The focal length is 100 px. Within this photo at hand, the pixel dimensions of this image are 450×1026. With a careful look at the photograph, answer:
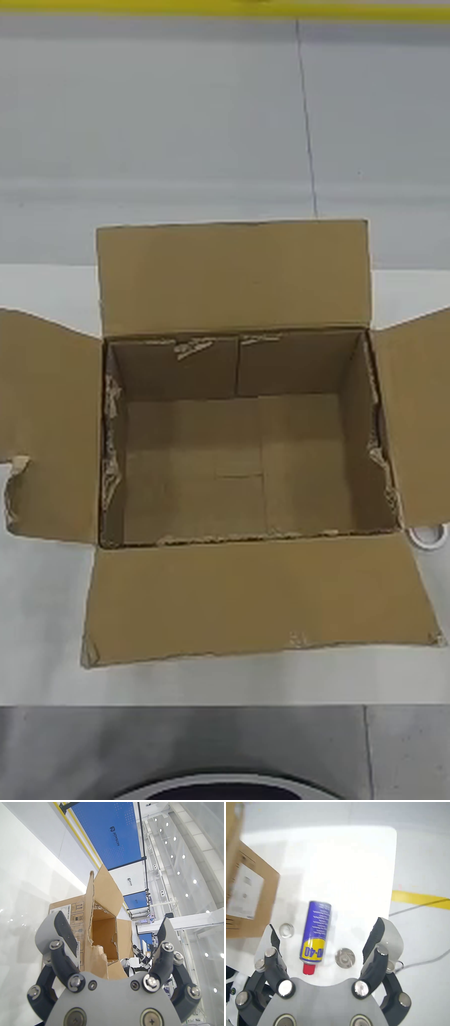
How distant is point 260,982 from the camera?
0.069 m

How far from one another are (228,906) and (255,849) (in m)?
0.340

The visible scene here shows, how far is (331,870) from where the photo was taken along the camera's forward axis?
33.7cm

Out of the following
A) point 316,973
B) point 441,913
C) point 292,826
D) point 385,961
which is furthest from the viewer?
point 292,826

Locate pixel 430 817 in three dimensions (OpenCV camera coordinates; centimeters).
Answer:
(96.7, -100.2, 98.5)

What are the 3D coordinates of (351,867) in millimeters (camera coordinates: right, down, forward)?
(45, -147, 331)

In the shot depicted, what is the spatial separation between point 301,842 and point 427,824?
1.355 meters

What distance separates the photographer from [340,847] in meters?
0.344

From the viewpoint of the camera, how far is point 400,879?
918 mm

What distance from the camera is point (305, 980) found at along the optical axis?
304 millimetres

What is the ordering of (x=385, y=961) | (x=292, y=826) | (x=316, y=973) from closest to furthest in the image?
(x=385, y=961)
(x=316, y=973)
(x=292, y=826)

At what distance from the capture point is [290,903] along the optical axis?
0.339 m

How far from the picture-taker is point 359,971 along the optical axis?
29.3 cm

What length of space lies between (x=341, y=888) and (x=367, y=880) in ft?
0.270

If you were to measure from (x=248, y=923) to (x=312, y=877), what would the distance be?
0.765 feet

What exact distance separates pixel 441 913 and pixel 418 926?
22.1 centimetres

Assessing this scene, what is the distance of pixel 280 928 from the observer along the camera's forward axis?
0.327m

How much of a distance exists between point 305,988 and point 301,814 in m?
1.748

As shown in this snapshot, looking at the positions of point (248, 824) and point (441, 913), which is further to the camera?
point (248, 824)

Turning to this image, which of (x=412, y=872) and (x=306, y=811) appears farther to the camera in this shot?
(x=306, y=811)

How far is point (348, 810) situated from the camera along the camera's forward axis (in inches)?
43.15

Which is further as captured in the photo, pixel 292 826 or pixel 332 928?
pixel 292 826

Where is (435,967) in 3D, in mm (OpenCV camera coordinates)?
(747, 408, 792)
